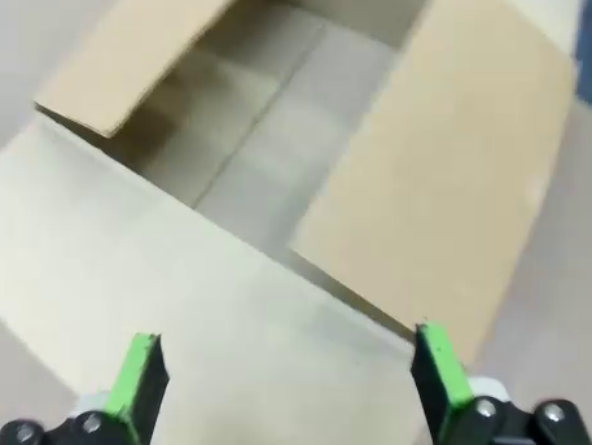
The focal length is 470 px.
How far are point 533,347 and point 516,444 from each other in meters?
0.29

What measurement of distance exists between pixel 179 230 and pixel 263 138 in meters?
0.15

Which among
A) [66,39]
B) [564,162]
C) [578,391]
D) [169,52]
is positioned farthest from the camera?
[66,39]

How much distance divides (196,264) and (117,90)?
0.12 m

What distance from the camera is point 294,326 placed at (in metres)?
0.25

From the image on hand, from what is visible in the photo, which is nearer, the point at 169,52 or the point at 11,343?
the point at 169,52

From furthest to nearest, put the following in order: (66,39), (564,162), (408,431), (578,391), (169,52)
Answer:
1. (66,39)
2. (564,162)
3. (578,391)
4. (169,52)
5. (408,431)

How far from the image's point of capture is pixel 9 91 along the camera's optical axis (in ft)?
1.45

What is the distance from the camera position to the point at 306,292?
26.0 centimetres

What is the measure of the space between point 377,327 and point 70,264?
185 mm

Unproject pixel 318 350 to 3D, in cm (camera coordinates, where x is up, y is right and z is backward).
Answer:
(-6.9, 1.2, -24.8)

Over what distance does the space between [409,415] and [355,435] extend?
3.1cm

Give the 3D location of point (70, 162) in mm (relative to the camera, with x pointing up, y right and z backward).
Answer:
(40, -154, -294)

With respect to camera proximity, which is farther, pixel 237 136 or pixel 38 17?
pixel 38 17

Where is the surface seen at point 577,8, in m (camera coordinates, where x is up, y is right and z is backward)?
(0.181, 0.247, -0.325)

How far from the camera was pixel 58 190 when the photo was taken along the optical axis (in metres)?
0.28

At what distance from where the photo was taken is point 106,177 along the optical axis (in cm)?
28.9

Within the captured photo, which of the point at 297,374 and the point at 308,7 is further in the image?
the point at 308,7

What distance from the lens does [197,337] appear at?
0.820 feet

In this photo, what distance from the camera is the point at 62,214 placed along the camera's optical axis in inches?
10.93

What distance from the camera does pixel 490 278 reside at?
0.812 feet

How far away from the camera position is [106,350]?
0.786 ft

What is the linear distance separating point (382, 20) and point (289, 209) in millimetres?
195
